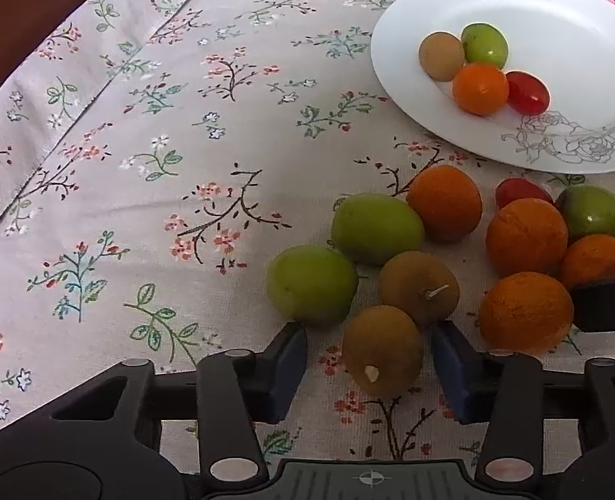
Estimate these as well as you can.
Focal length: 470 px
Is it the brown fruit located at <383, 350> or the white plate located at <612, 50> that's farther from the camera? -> As for the brown fruit located at <383, 350> and the white plate located at <612, 50>, the farther away is the white plate.
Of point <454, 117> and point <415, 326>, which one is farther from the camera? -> Comparing point <454, 117> and point <415, 326>, the more distant object is point <454, 117>.
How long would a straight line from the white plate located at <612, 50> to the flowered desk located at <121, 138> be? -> In the real scene, the white plate located at <612, 50> and the flowered desk located at <121, 138> are separated by 0.329 m, point to point.
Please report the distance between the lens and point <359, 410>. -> The z-distance from the camera to point <359, 410> is 0.161 m.
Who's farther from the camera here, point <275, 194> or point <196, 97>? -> Of point <275, 194> and point <196, 97>, the camera is farther from point <196, 97>.
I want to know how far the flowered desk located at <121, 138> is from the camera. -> The flowered desk located at <121, 138> has a depth from the camera of 0.260 m.
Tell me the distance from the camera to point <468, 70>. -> Point <468, 70> is at a depth of 0.225 m.
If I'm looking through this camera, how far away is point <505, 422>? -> The distance from the camera to point <505, 422> comes out to 0.073 m.
